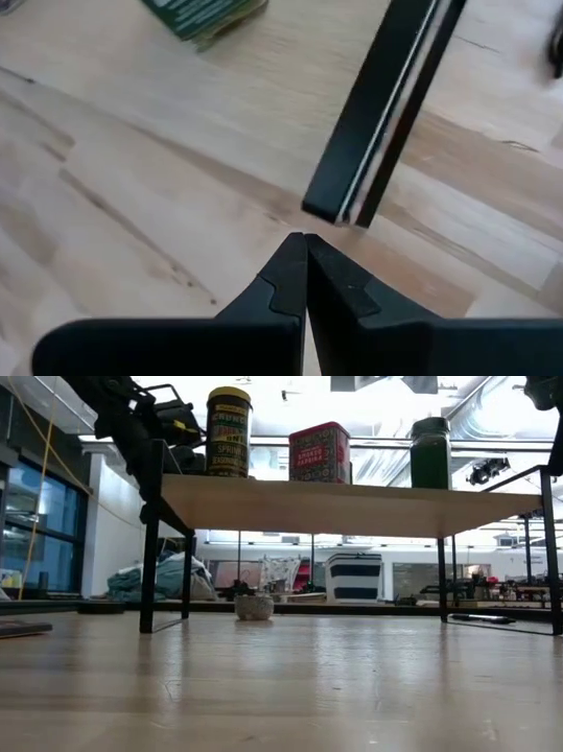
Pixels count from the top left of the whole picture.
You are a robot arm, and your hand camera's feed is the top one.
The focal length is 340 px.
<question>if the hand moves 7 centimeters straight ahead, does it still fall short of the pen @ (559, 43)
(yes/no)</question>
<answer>Yes</answer>
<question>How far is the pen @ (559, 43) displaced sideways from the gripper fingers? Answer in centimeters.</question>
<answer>Right 18.9 centimeters</answer>
